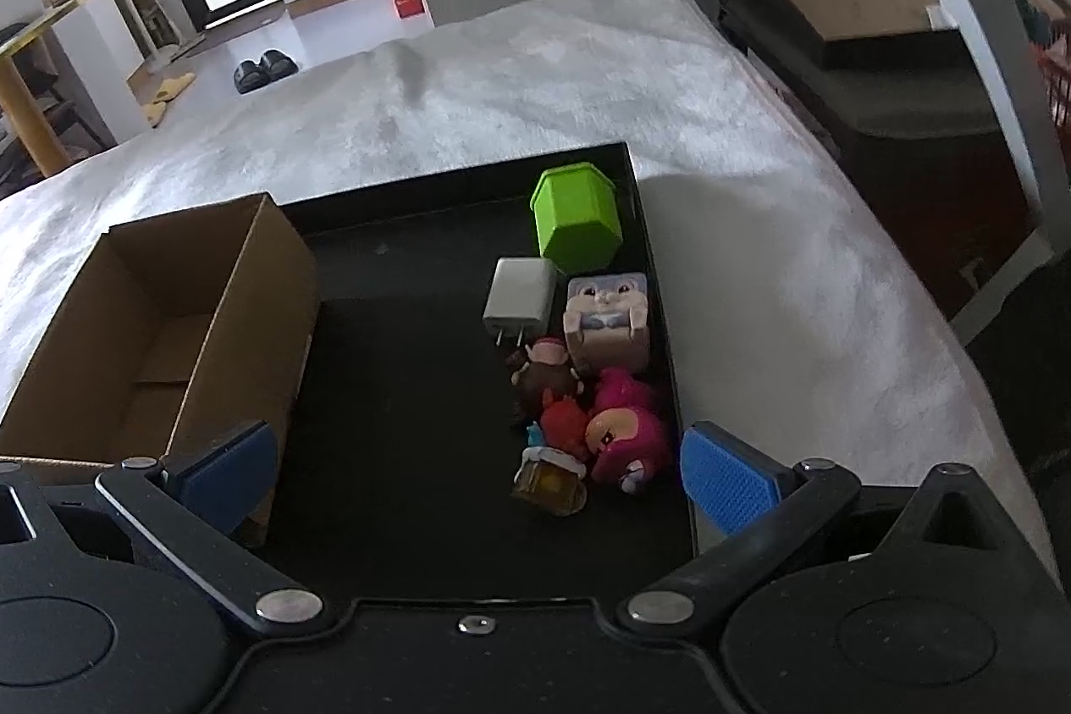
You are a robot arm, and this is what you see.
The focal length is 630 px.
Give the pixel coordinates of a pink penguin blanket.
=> not in the image
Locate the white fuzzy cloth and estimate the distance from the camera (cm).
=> (755, 240), 33.4 centimeters
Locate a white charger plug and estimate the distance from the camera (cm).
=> (521, 293), 33.7 centimeters
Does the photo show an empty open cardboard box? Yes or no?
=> yes
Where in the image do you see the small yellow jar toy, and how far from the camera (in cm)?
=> (549, 477), 25.7 centimeters
